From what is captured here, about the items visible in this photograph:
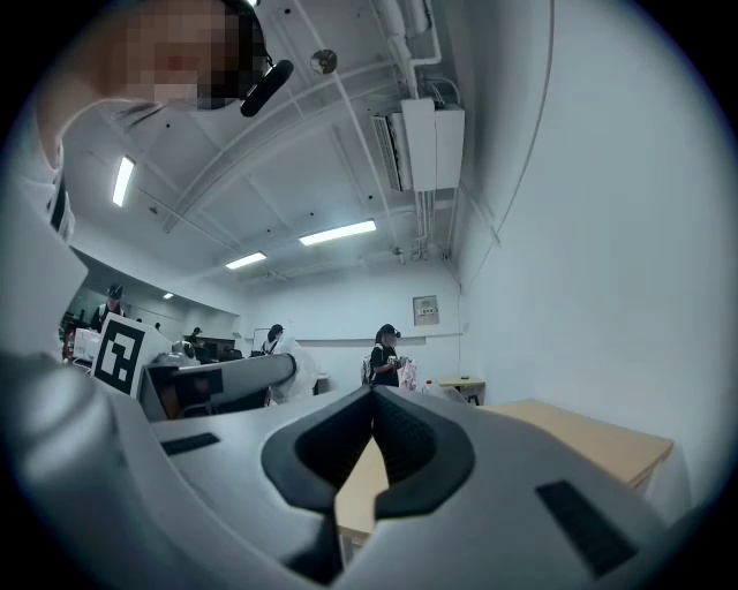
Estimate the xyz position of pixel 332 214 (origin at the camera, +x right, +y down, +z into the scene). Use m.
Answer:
(-0.650, -1.471, 2.798)

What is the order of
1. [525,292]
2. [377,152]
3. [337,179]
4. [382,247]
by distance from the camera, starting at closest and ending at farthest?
[525,292] < [377,152] < [337,179] < [382,247]

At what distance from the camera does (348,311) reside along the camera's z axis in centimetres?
359.5

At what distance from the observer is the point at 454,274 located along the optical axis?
3160 mm

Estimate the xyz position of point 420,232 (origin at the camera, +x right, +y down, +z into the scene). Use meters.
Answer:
(0.833, -1.127, 2.726)

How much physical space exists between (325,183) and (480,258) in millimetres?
2337

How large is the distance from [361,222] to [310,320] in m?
2.514

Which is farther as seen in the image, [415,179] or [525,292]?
[415,179]

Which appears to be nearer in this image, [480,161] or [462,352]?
[480,161]

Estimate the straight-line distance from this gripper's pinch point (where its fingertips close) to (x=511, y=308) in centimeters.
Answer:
167.6

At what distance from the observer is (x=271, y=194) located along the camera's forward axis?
7.531 ft

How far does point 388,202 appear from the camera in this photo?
247.8cm

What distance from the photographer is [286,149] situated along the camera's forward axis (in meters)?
1.656

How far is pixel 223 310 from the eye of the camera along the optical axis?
3.968 m

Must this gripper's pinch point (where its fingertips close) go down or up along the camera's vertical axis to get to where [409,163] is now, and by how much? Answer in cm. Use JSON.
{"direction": "up", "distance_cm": 142.9}

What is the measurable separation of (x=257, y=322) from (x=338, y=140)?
14.959 feet

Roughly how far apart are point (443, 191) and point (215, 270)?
527.3cm

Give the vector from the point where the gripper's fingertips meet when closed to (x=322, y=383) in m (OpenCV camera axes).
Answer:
(-0.999, 1.698, 3.277)

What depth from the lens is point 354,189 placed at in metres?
2.337

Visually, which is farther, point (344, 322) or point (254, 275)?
point (254, 275)

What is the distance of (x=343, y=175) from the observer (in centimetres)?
211.6

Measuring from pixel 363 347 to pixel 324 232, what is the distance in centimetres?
221.6

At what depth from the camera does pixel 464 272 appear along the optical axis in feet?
8.666

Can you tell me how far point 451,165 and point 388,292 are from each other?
243.9 cm

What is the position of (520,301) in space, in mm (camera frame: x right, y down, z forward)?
(1157, 11, 1096)

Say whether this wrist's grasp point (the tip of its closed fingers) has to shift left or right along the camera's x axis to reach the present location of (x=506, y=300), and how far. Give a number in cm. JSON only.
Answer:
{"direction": "right", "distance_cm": 123.2}

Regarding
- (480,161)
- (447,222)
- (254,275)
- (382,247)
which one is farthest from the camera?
(254,275)
